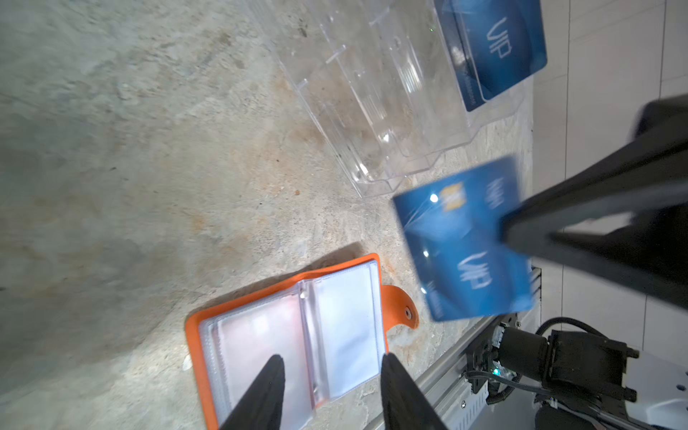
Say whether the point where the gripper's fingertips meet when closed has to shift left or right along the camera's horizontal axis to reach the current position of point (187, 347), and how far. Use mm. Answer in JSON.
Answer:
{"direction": "left", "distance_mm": 81}

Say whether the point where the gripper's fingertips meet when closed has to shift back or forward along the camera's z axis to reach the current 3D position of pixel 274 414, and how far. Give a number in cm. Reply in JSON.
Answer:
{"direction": "back", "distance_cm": 1.7}

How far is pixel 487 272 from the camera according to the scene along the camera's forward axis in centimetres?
12.2

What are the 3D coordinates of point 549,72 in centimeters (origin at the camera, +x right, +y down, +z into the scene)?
(49.8, -33.3, 54.6)

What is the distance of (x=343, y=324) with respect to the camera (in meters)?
0.191

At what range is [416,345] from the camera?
11.13 inches

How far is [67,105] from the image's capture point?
0.346 feet

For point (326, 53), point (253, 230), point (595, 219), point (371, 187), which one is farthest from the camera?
point (371, 187)

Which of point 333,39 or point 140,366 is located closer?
point 140,366

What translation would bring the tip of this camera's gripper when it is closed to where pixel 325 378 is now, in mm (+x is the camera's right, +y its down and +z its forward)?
(-4, 56, 90)

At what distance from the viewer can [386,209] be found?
23.9 centimetres

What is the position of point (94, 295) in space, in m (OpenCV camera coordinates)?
(-0.112, 0.029, 0.113)

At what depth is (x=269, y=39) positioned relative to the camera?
160mm

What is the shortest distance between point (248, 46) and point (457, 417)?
1.527 feet

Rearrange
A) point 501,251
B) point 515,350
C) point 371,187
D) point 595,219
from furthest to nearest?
point 515,350 > point 371,187 > point 501,251 > point 595,219

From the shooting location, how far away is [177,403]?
0.135 metres

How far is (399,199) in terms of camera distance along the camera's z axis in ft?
0.381

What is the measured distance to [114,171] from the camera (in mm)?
116

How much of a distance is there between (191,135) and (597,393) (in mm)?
499

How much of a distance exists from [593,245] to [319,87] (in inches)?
7.24

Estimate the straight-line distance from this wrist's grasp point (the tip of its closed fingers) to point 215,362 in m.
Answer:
0.080

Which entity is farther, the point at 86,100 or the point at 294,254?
the point at 294,254

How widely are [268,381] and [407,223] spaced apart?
86mm

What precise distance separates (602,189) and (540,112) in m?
0.660

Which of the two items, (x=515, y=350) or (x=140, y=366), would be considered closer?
(x=140, y=366)

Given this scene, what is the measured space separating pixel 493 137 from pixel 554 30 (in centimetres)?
36.7

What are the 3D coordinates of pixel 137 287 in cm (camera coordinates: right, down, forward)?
(-9.9, 2.8, 12.3)
